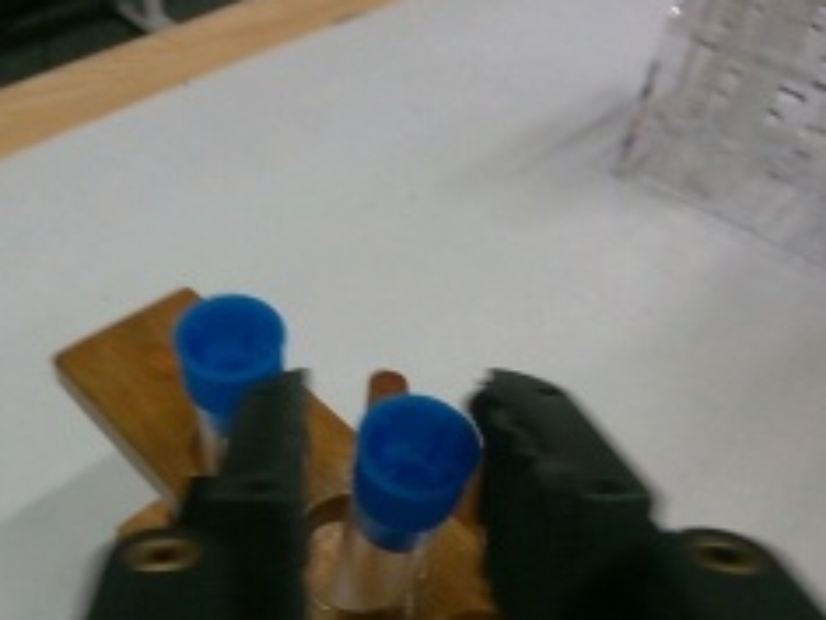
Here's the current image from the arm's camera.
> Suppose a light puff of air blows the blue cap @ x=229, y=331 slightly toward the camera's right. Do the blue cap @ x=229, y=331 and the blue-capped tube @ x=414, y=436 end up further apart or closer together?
closer together
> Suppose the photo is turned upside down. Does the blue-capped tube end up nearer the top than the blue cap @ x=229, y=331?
yes
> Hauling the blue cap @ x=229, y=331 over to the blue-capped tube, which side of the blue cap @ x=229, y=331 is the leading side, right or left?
right
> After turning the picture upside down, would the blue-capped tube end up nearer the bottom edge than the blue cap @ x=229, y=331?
no
